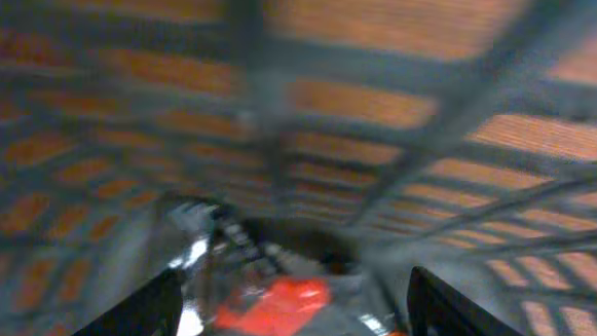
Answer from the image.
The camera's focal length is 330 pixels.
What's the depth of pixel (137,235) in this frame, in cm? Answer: 19.2 centimetres.
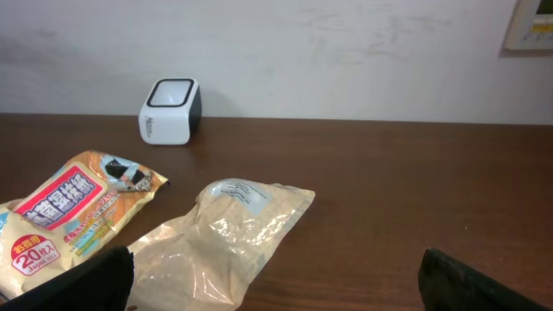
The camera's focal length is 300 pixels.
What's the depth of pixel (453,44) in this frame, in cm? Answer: 52.5 centimetres.
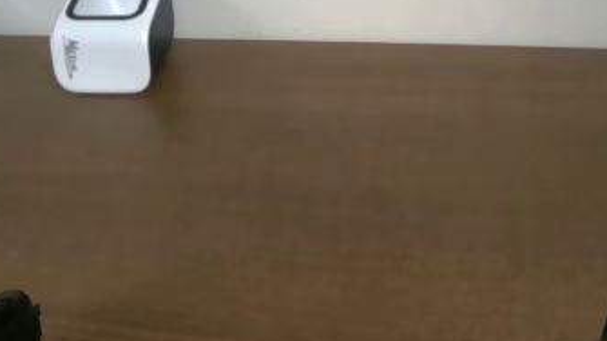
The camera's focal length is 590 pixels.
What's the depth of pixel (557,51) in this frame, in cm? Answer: 58.0 centimetres.
